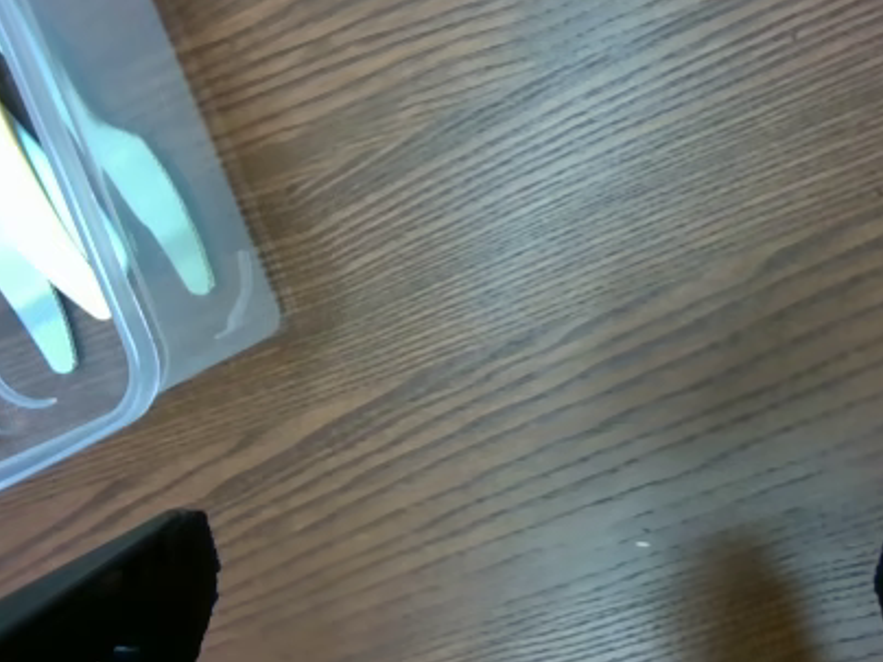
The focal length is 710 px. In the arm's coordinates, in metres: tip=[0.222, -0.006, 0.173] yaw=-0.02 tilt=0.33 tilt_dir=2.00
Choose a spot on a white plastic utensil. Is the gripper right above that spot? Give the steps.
White plastic utensil: at (121, 154)
Spot straight below the gripper: (607, 319)
Offset right in the picture ~ -0.210 m
Offset up in the picture ~ 0.064 m
Picture right, in the arm's axes = (cos(yaw), sin(yaw)) = (cos(-0.02), sin(-0.02)) = (1.000, -0.020)
Picture up, in the arm's axes = (-sin(yaw), cos(yaw)) = (0.020, 1.000)
Move = offset right * picture right + offset up * picture up = -0.210 * (1.000, -0.020) + 0.064 * (0.020, 1.000) = (-0.209, 0.068) m
Target = tip + move = (0.222, -0.006) + (-0.209, 0.068) = (0.013, 0.062) m
Length of the move = sqrt((-0.209)**2 + 0.068**2) = 0.220 m
Lined up (within 0.02 m)? 0.220 >= 0.02, so no
